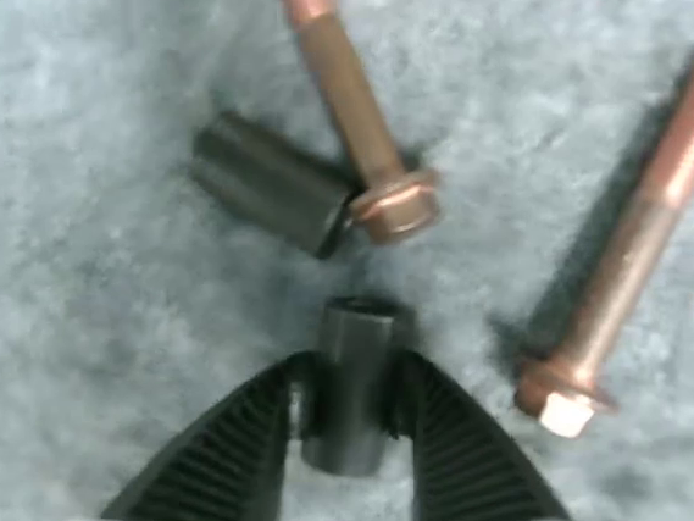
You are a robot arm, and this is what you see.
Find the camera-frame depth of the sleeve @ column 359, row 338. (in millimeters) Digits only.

103

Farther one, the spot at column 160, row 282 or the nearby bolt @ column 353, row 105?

spot at column 160, row 282

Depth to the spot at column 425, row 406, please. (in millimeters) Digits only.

102

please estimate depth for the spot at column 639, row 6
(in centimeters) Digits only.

10.2

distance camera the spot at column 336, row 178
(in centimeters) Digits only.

10.9

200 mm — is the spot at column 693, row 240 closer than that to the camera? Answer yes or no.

yes

